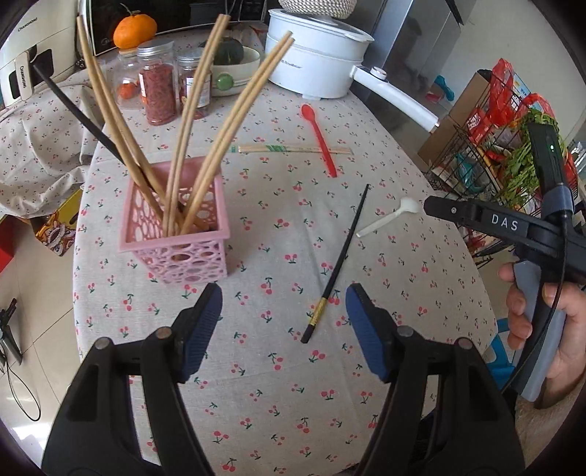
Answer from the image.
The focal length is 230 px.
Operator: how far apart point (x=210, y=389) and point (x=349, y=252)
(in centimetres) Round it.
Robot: 21 centimetres.
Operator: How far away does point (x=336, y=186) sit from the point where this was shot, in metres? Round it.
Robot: 0.31 metres.
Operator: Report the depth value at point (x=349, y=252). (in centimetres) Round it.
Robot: 26 centimetres.
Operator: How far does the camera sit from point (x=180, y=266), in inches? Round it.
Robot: 7 inches.
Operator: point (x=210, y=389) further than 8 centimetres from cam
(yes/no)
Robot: Yes.
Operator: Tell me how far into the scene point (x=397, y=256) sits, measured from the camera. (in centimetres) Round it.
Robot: 27 centimetres.
